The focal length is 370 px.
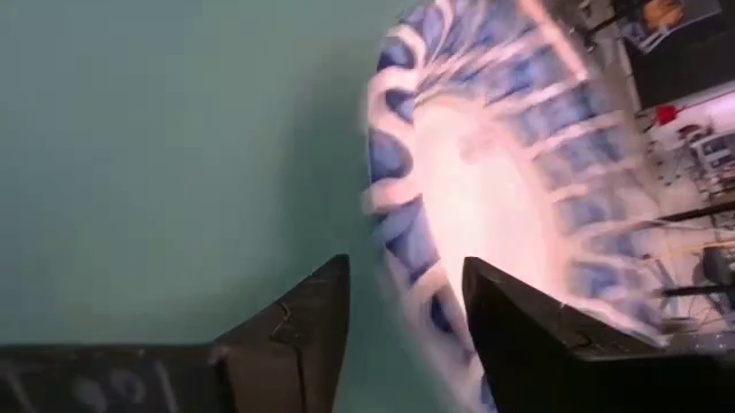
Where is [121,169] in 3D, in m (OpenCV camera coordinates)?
(-0.068, -0.011, 0.100)

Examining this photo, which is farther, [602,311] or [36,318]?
[602,311]

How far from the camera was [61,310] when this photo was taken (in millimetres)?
84

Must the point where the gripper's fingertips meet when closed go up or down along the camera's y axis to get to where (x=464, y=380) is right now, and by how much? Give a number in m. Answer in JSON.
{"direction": "down", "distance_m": 0.028}

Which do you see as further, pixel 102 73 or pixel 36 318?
pixel 102 73

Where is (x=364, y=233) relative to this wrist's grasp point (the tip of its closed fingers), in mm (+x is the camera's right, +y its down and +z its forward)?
(-13, -8, 44)

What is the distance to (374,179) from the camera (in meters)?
0.104

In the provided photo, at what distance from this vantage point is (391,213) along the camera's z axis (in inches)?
3.99

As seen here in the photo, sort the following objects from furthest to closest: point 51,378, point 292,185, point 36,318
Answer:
point 292,185 > point 36,318 > point 51,378

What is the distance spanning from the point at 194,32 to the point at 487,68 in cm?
14.4

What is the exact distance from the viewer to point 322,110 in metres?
0.157

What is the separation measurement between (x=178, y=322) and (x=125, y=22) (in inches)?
3.61

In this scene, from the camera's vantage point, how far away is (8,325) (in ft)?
0.256

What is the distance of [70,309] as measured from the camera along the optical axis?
0.085 metres

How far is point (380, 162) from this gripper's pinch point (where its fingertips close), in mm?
33

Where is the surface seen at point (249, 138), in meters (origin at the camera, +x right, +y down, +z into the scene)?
(-0.042, -0.025, 0.130)

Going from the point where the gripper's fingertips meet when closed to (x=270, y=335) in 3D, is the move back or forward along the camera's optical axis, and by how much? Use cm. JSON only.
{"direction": "back", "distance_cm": 4.7}

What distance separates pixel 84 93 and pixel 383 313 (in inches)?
4.75

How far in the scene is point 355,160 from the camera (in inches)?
6.36

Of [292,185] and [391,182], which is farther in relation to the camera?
[292,185]

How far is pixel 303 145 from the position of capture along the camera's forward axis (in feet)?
0.477

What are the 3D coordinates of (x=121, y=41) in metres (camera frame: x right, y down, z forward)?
(-0.074, -0.050, 0.110)

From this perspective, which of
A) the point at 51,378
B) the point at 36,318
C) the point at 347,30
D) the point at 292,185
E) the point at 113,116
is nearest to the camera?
the point at 51,378

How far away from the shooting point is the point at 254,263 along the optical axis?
0.119 metres

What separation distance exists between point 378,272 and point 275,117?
0.073 m

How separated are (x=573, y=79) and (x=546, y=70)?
1.8 centimetres
